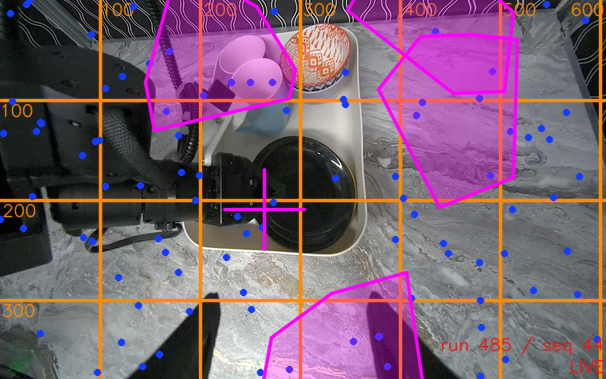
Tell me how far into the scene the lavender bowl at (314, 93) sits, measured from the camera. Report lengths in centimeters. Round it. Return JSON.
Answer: {"result_cm": 35}
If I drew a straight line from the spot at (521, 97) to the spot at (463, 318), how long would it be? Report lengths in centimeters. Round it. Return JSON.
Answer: {"result_cm": 35}
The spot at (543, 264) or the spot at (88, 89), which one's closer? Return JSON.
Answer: {"result": "spot at (88, 89)"}
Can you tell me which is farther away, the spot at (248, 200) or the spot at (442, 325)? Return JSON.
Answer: {"result": "spot at (442, 325)"}
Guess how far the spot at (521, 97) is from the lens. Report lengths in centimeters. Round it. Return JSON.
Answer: {"result_cm": 35}
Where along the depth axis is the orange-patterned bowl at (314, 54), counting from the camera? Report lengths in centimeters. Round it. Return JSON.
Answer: {"result_cm": 39}
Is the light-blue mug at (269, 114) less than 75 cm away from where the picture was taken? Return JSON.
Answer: {"result": true}
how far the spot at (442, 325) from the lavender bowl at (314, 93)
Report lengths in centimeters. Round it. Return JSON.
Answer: {"result_cm": 35}
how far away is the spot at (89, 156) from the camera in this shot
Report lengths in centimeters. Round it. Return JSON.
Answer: {"result_cm": 13}
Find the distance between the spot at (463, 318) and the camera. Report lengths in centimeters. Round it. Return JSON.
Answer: {"result_cm": 27}
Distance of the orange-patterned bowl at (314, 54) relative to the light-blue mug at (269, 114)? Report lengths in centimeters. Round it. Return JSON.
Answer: {"result_cm": 15}
